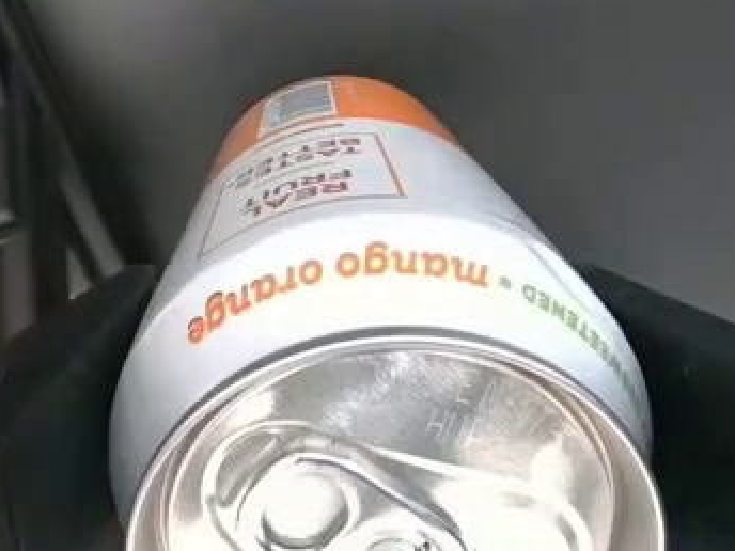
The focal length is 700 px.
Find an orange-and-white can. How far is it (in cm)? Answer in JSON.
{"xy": [381, 404], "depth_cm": 7.0}
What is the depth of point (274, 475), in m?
0.073
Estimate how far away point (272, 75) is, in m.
0.224
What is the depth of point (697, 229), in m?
0.235
